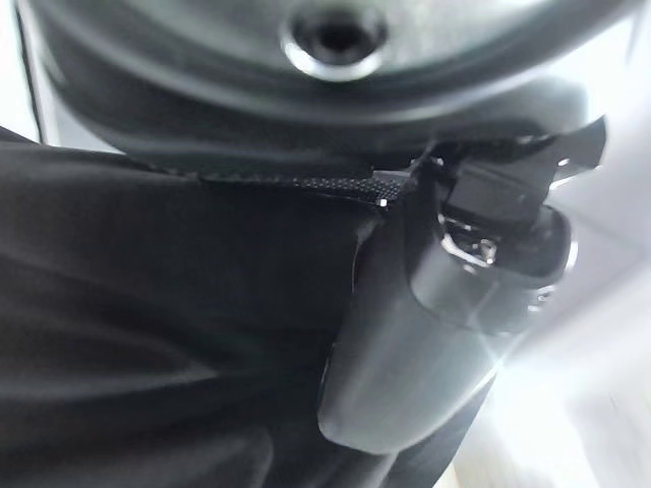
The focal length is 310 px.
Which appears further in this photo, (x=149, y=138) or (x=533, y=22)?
(x=149, y=138)

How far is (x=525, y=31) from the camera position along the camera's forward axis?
0.160 feet

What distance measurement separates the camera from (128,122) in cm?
7.3

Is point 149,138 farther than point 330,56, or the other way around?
point 149,138

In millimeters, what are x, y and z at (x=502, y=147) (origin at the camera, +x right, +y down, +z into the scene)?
(34, -23, 66)

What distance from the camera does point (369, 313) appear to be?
0.086m

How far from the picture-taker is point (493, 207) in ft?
0.220

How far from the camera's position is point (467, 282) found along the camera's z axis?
6.7 cm

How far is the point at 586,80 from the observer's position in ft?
0.167

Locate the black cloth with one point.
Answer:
[154, 347]

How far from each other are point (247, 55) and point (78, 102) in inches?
1.74

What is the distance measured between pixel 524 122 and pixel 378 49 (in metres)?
0.031

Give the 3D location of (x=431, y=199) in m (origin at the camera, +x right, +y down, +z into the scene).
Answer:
(0.020, -0.013, 0.069)

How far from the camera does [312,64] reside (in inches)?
2.23

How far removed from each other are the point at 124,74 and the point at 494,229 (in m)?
0.085

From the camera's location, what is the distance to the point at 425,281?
7.0cm
